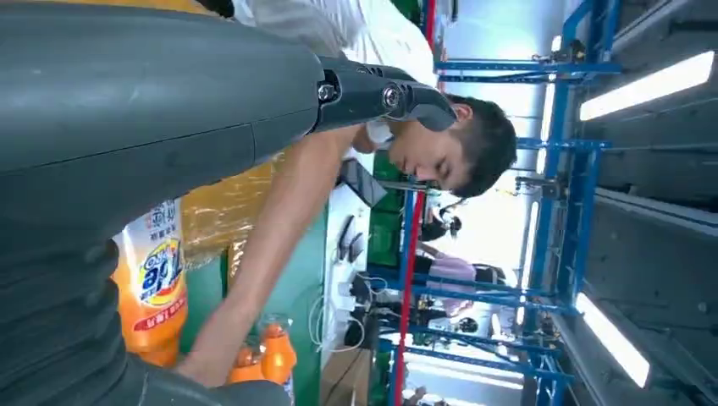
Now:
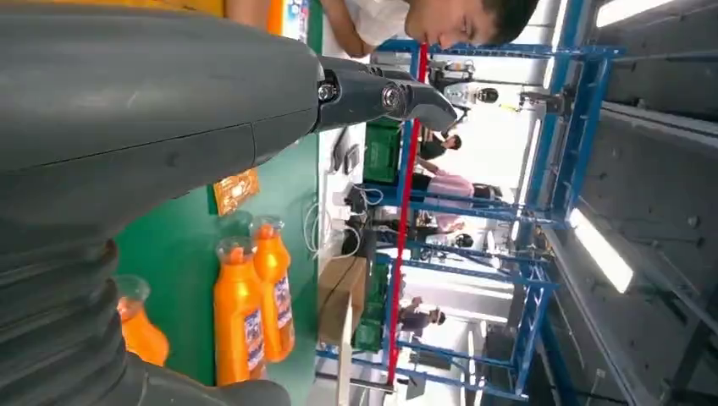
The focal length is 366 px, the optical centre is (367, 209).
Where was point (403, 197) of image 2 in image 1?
[405, 280]
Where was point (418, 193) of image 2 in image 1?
[420, 276]
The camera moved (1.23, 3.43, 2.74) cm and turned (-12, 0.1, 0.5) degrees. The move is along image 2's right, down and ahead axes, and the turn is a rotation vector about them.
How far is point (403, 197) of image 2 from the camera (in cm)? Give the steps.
Match in image 1: (405, 280)
Lens distortion: small
Corrected for the turn = (405, 280) rotated by (12, -0.1, -0.5) degrees = (404, 202)
Parallax in y = 202 - 197 = 5 px, too small to triangulate
Estimated depth ≈ 190.4 cm
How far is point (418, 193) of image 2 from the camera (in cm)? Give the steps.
Match in image 1: (420, 276)
Lens distortion: small
Corrected for the turn = (420, 276) rotated by (12, -0.1, -0.5) degrees = (419, 198)
Parallax in y = 198 - 193 = 5 px, too small to triangulate
Estimated depth ≈ 206.8 cm
